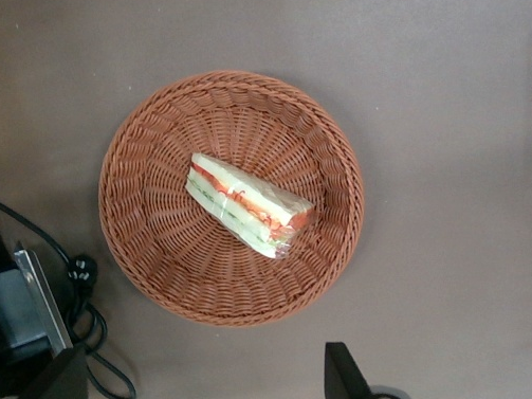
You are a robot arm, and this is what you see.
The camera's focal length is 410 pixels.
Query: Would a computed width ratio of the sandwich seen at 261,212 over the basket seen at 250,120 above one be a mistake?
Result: Yes
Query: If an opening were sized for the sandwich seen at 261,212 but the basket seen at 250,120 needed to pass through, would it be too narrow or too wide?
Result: Too narrow
